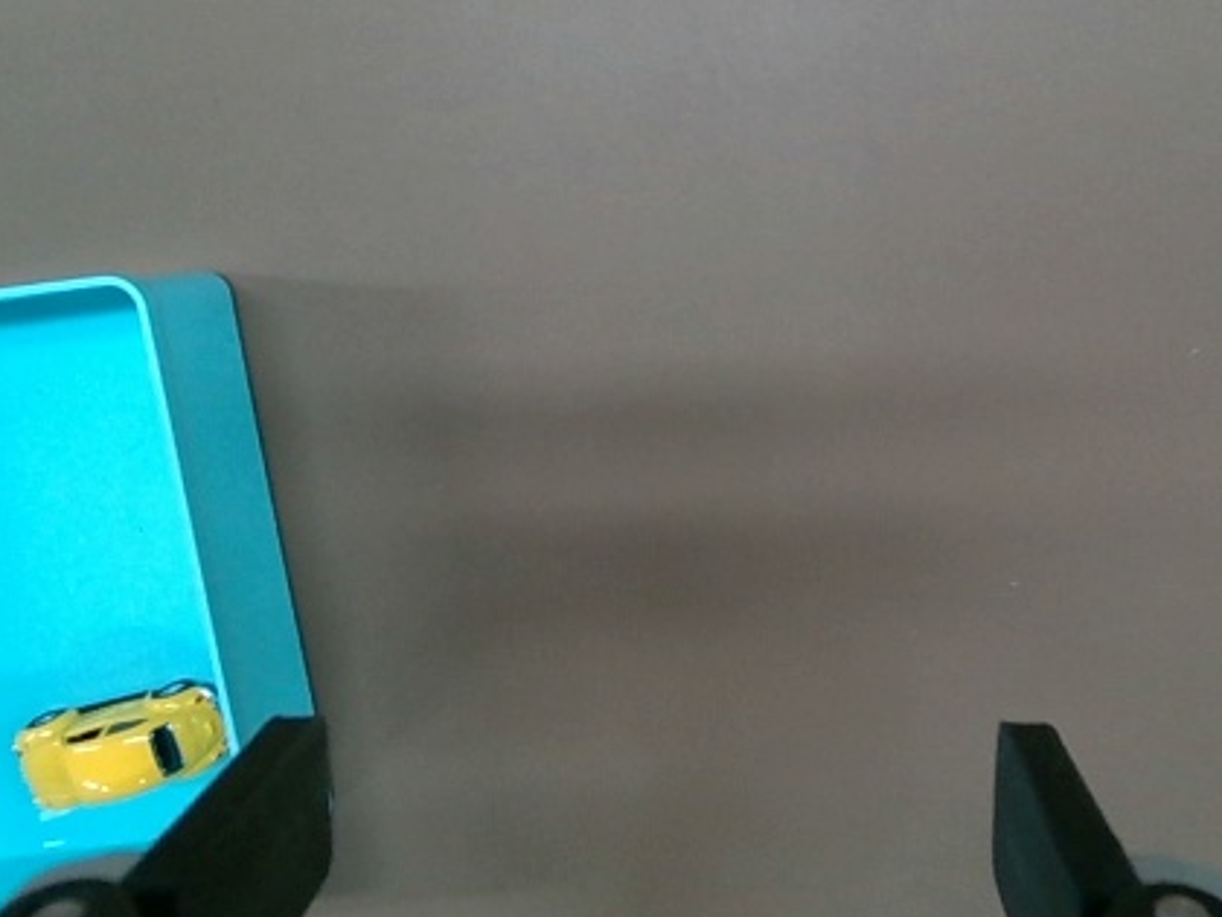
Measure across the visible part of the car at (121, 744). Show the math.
Physical span ≈ 5.0 cm
Edge pixels: (111, 702), (134, 795)
Span in pixels = √((134 − 111)² + (795 − 702)²) = 96 px
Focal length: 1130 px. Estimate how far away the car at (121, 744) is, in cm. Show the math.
Depth = focal length × physical span / span in pixels = 1130 × 5.0 / 96 = 58.9 cm
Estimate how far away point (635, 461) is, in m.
0.584
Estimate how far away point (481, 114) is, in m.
0.554
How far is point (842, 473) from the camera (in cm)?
58.7
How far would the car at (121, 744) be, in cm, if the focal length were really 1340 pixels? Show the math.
Depth = focal length × physical span / span in pixels = 1340 × 5.0 / 96 = 69.8 cm
